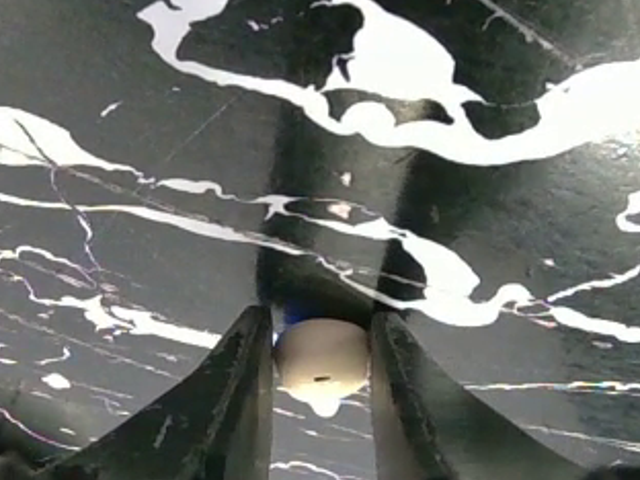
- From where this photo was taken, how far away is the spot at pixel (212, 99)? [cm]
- Roughly 11.4 centimetres
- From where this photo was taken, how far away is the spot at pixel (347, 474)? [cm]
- Roughly 20.1 centimetres
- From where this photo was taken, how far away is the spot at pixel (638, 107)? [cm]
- Roughly 10.3 centimetres
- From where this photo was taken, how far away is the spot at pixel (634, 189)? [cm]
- Roughly 11.4 centimetres
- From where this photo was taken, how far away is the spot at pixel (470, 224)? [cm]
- Roughly 12.5 centimetres
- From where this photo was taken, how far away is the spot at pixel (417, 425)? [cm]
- Roughly 9.3 centimetres
